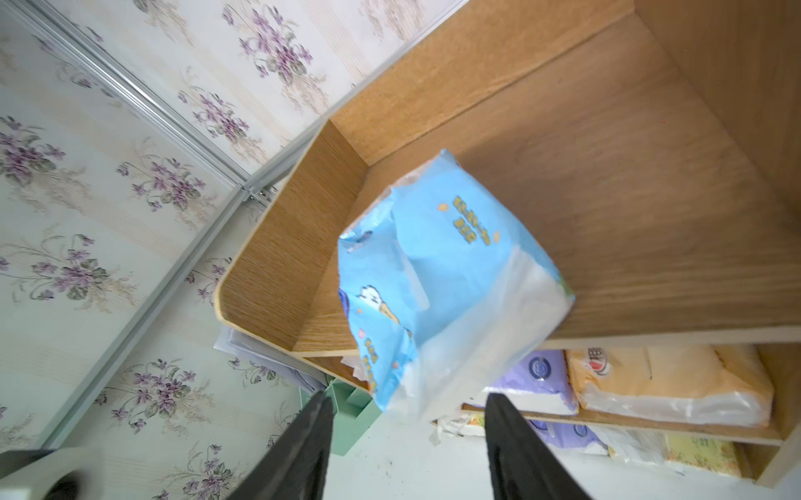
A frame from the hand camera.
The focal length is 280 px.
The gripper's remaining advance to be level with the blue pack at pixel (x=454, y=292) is four centimetres.
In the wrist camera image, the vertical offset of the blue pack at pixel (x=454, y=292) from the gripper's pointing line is two centimetres up.
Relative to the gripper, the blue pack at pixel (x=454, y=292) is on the right.
